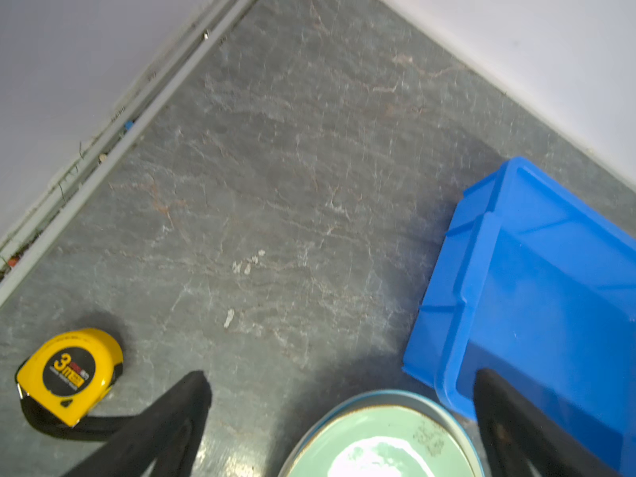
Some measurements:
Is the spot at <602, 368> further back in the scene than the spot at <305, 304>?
yes

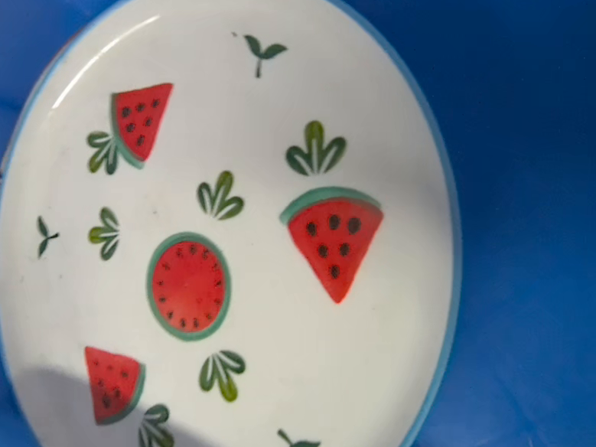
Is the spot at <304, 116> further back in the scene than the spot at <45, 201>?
no

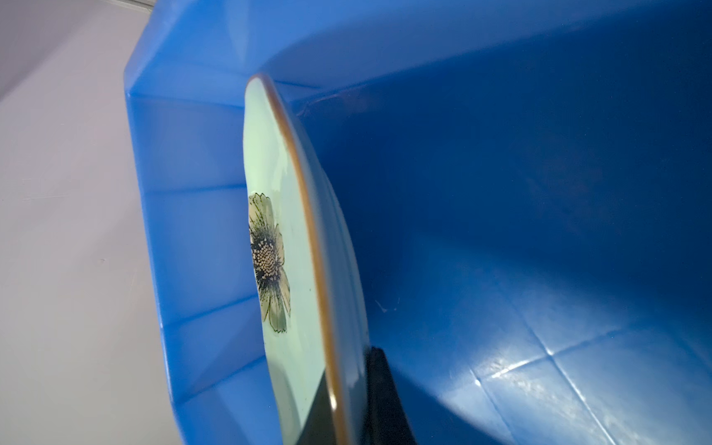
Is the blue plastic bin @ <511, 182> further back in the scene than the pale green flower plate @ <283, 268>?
no

